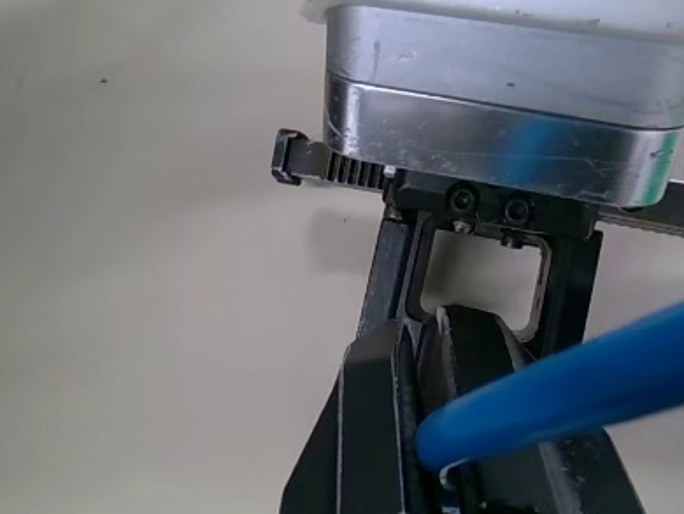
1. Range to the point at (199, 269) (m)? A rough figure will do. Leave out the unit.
0.19
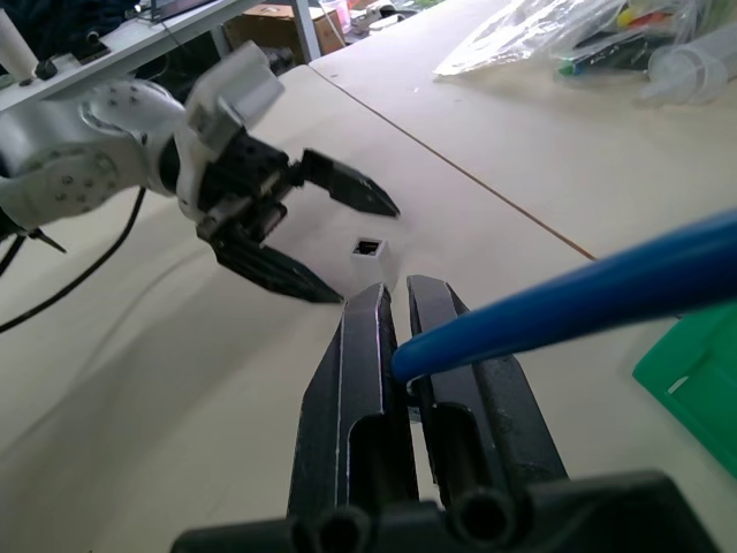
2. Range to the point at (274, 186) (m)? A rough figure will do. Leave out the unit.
0.28
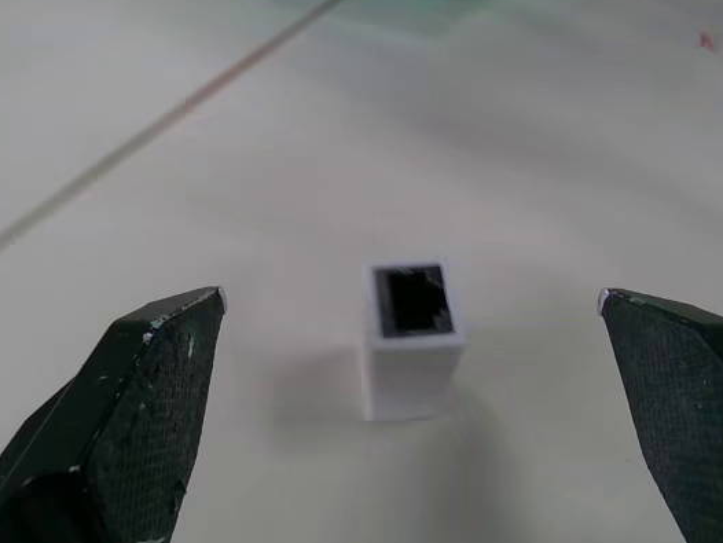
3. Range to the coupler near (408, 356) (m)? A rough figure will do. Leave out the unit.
0.10
